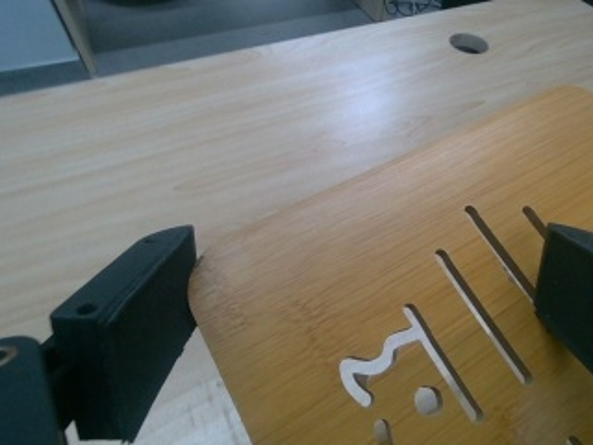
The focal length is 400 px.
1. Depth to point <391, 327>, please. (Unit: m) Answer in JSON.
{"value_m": 0.083}
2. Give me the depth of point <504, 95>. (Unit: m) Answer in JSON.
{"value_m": 0.421}
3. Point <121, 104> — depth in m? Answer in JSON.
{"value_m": 0.407}
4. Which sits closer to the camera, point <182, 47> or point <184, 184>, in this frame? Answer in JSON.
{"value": "point <184, 184>"}
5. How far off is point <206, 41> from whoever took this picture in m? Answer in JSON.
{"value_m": 1.580}
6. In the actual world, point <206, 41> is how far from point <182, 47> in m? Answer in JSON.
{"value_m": 0.095}
